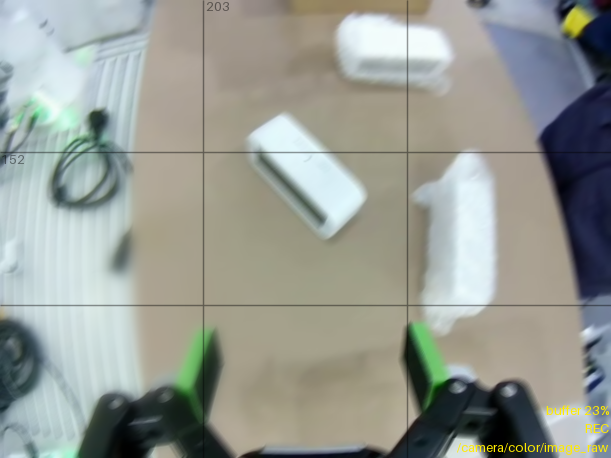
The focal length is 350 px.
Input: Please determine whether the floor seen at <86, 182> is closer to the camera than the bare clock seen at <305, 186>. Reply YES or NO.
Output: NO
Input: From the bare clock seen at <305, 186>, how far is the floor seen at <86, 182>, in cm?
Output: Approximately 45.2 cm
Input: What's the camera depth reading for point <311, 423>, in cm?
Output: Approximately 34.8 cm
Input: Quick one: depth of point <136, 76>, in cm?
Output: Approximately 59.9 cm
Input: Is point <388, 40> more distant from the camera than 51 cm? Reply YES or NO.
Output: NO
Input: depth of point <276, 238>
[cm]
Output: Approximately 39.7 cm
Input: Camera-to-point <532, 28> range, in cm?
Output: Approximately 178.4 cm
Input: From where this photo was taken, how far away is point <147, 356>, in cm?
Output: Approximately 35.8 cm
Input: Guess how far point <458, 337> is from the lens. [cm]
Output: Approximately 37.8 cm
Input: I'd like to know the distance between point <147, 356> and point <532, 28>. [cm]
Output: Approximately 281.9 cm
